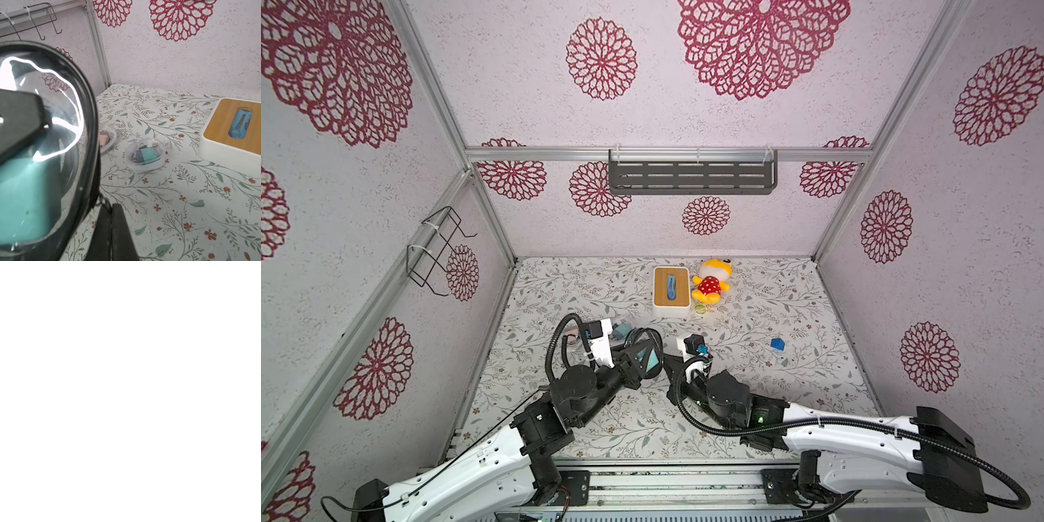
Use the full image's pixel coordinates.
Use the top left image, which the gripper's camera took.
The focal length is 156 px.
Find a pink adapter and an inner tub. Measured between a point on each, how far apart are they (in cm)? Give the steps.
Pink adapter: pixel (104, 138), depth ≈ 47.3 cm
Inner tub: pixel (160, 155), depth ≈ 37.6 cm
Difference in the image plane ≈ 14.2 cm
Depth difference = 47.3 - 37.6 = 9.7 cm
Straight-line distance = sqrt(difference in the image plane^2 + depth difference^2) = sqrt(14.2^2 + 9.7^2) = 17.2 cm
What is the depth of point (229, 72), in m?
0.52
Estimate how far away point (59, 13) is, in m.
0.61
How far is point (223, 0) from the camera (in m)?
0.44
